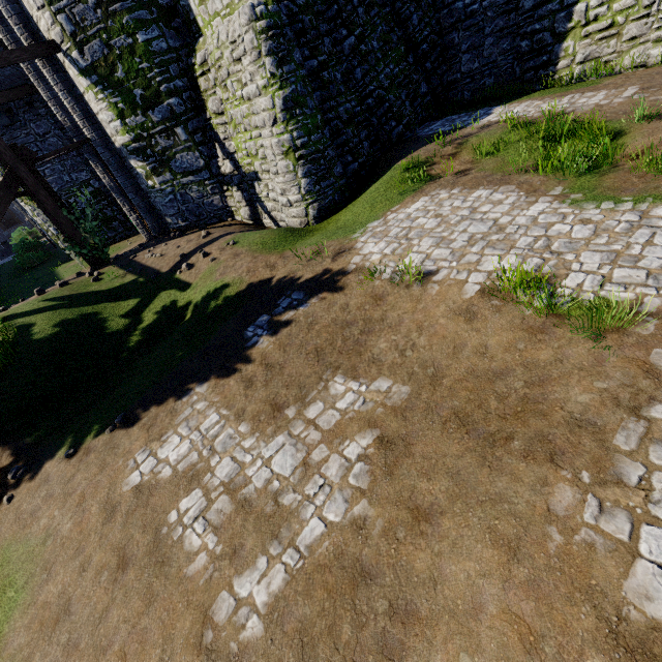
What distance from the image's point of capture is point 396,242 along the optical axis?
7.22m

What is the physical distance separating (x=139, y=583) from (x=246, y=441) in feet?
6.67

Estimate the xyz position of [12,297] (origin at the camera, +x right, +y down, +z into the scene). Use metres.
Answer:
(-18.47, -1.95, 19.22)

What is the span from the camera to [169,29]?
444 inches

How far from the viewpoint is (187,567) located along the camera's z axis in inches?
156

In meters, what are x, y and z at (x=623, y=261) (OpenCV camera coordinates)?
(4.07, -0.97, 4.61)

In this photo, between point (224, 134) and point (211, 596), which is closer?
point (211, 596)

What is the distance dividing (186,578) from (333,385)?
3.04 m

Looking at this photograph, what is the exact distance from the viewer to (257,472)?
4.62 meters

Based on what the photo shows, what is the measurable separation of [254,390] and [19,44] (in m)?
18.7

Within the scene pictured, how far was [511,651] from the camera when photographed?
235cm

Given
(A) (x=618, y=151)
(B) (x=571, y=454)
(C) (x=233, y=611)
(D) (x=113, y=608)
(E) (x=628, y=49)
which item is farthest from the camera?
(E) (x=628, y=49)

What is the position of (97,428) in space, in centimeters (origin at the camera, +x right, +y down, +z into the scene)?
(-472, 198, 670)

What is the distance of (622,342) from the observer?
12.1 feet

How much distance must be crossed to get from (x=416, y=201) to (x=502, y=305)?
4726 millimetres

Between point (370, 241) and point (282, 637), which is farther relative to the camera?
point (370, 241)

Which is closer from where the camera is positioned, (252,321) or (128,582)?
(128,582)

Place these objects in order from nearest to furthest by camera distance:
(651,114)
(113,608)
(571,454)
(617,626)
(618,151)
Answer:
(617,626) → (571,454) → (113,608) → (618,151) → (651,114)

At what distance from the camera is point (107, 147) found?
1394cm

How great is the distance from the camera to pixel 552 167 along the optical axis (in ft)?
23.7

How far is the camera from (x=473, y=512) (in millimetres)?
3088

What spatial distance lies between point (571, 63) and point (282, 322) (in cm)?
1268

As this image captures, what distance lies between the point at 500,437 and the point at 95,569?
17.8ft
